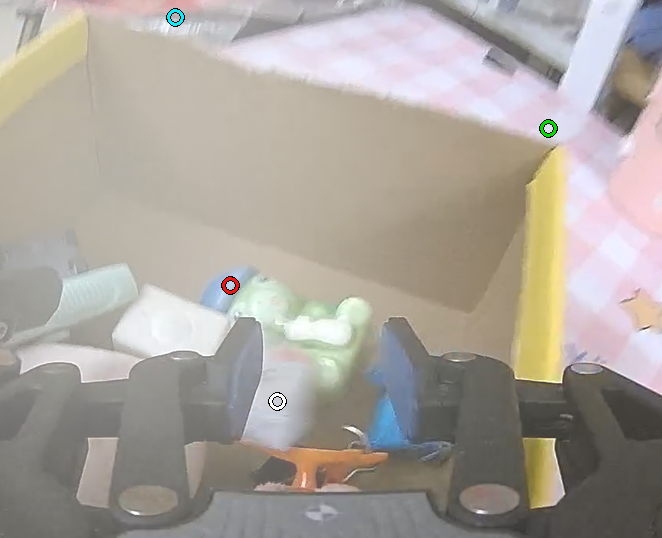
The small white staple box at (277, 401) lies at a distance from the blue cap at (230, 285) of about 2.9 inches.
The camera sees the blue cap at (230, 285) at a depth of 10.3 inches.
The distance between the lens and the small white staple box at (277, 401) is 8.1 inches.
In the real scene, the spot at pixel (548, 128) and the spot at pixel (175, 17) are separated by 13.4 inches, point to point.
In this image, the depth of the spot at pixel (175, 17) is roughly 17.9 inches.
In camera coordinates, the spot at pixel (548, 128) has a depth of 18.5 inches.
